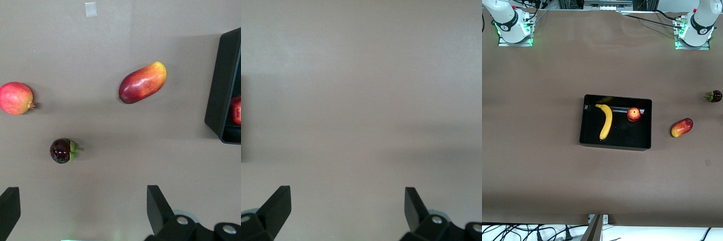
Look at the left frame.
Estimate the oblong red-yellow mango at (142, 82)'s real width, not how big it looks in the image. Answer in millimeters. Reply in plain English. Side to side, the width of the oblong red-yellow mango at (142, 82) is about 62 millimetres.
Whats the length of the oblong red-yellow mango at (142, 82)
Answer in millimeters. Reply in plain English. End to end, the oblong red-yellow mango at (142, 82) spans about 117 millimetres.
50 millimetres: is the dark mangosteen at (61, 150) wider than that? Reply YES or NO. YES.
